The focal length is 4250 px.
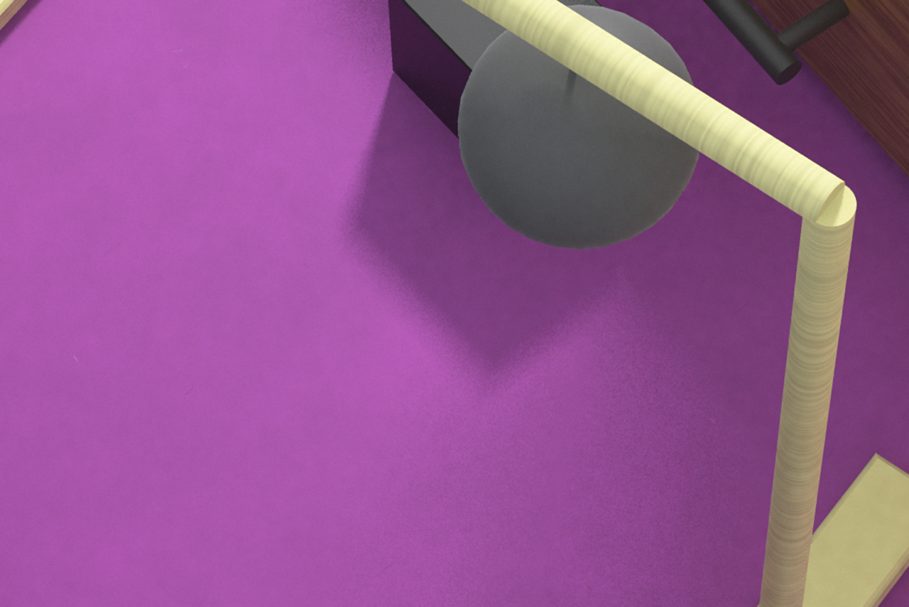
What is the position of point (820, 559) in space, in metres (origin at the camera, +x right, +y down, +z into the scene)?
(0.119, 0.084, 1.385)

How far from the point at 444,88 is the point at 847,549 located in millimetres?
212

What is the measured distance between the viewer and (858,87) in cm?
143.7

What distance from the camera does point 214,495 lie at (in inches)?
55.64

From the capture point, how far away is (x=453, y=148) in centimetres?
147.1

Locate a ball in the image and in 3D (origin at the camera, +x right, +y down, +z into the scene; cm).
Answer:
[569,143], at (3.1, -4.3, 112.8)

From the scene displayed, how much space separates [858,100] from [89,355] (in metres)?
0.28

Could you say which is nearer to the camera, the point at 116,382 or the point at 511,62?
the point at 511,62

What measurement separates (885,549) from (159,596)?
0.24 metres

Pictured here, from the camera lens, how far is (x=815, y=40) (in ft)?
4.75

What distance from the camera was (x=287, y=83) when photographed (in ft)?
4.87

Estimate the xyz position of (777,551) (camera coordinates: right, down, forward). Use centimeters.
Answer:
(9.7, 7.5, 128.1)

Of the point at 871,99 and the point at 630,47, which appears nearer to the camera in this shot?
the point at 630,47

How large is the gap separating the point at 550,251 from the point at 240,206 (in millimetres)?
108

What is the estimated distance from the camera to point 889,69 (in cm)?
140.5

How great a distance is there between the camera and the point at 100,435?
142.4 centimetres

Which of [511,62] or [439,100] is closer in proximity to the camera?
[511,62]

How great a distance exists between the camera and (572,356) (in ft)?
4.71
